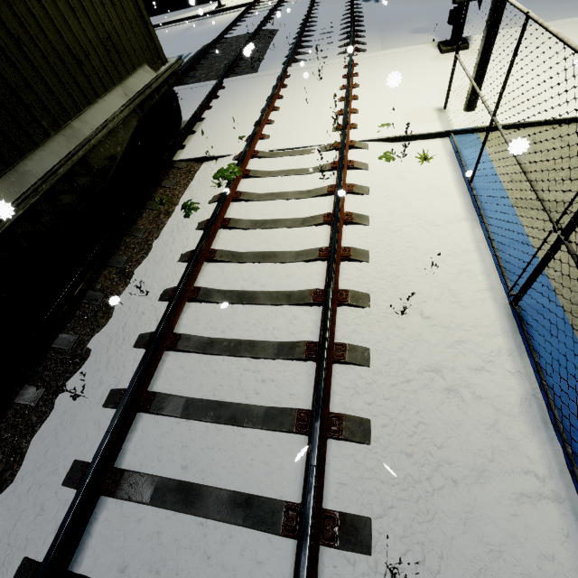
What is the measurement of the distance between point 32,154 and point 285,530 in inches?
217

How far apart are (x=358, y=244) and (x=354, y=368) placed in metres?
1.89

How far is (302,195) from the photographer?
5.21 metres

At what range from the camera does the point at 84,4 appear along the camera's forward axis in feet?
16.0

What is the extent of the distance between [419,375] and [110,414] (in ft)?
11.4

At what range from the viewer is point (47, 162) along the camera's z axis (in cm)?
417

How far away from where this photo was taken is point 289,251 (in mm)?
4387

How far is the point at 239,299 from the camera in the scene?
399cm

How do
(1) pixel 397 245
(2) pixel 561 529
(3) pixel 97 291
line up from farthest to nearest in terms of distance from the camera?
(3) pixel 97 291 > (1) pixel 397 245 > (2) pixel 561 529

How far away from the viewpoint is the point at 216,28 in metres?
17.6

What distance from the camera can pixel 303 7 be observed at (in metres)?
15.6

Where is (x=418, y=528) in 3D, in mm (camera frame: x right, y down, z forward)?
(1043, 1930, 2326)

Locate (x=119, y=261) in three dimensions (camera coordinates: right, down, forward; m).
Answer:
(-2.96, -0.48, 5.05)

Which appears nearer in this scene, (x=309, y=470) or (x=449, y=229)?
(x=309, y=470)

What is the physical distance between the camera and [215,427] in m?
3.04

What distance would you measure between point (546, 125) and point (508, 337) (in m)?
4.75

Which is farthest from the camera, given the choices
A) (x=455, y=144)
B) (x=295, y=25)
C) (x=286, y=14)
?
(x=286, y=14)

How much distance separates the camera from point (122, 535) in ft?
8.54

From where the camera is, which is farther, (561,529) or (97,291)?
(97,291)

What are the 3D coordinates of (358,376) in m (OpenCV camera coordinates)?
(0.73, 0.93, 3.07)

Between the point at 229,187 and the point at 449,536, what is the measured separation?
557cm

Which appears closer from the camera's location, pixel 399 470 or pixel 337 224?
pixel 399 470

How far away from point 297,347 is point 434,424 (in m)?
1.55
